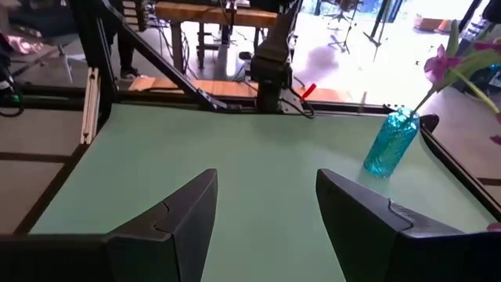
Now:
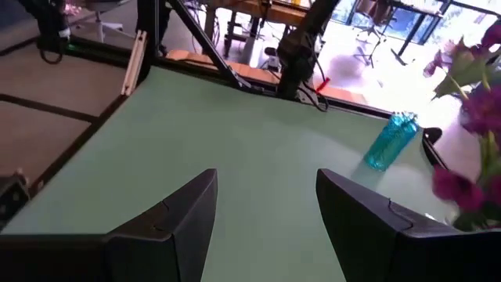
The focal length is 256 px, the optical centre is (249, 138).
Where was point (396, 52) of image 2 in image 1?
[368, 34]
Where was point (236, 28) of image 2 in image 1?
[206, 38]
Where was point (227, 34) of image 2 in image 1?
[198, 46]
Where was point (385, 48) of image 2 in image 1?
[357, 32]
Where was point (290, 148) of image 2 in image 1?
[281, 171]
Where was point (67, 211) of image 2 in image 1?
out of view
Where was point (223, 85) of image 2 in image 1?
[196, 110]
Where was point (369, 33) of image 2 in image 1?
[339, 20]
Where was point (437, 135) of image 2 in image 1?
[435, 122]
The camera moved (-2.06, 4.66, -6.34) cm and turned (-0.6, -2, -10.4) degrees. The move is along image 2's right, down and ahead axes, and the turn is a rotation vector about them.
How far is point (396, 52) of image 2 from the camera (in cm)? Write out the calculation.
In image 1: (368, 34)
Lens distortion: small
Corrected for the turn = (368, 34) rotated by (0.6, 2, 10.4) degrees = (397, 54)
Shift in y = 54 − 52 = 2 px, too small to triangulate
Depth by eye ≈ 389.8 cm
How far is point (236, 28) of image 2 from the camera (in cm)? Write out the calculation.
In image 1: (206, 38)
Lens distortion: small
Corrected for the turn = (206, 38) rotated by (0.6, 2, 10.4) degrees = (234, 30)
Shift in x = 234 − 236 = -2 px, too small to triangulate
Depth by eye ≈ 304.4 cm
